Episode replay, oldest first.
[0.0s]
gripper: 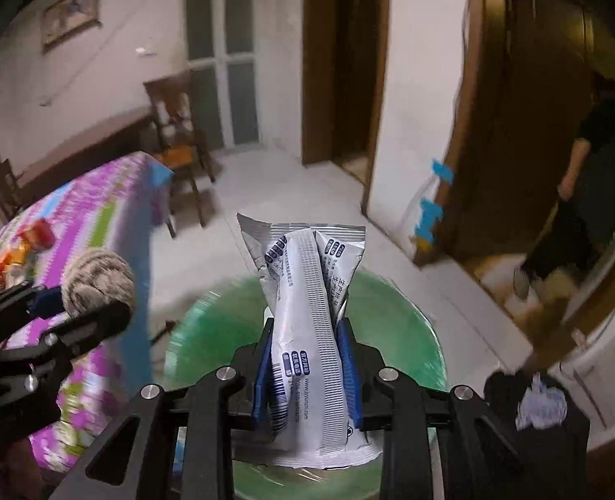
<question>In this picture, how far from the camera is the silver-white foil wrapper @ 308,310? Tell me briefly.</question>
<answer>I'd estimate 10.3 cm.</answer>
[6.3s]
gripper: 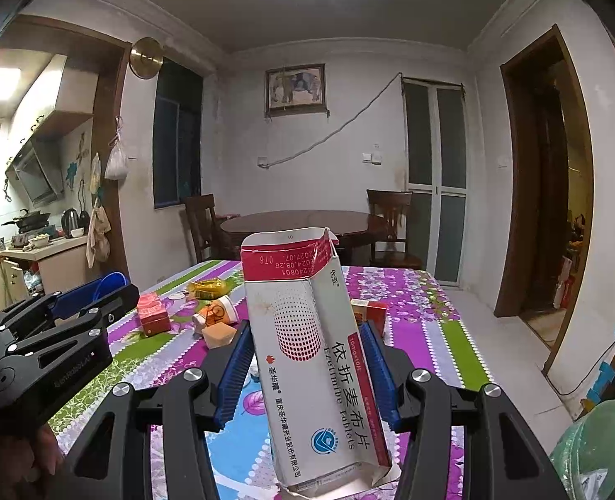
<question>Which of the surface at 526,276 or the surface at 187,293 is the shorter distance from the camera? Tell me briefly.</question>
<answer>The surface at 187,293, it seems.</answer>
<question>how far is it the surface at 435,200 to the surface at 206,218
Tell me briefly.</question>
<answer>It's about 208.6 cm.</answer>
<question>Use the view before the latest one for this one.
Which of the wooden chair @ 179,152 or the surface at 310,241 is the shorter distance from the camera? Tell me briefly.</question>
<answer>The surface at 310,241 is nearer.</answer>
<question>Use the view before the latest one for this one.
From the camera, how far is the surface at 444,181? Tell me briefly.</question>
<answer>Roughly 92.9 cm from the viewpoint.</answer>
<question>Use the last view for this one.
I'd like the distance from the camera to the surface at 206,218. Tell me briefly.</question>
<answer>It's roughly 205.0 cm from the lens.</answer>
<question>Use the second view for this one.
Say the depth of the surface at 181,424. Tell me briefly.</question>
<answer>5.0 cm.</answer>
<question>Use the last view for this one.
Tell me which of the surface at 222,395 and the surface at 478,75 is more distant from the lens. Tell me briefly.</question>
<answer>The farther one is the surface at 478,75.</answer>
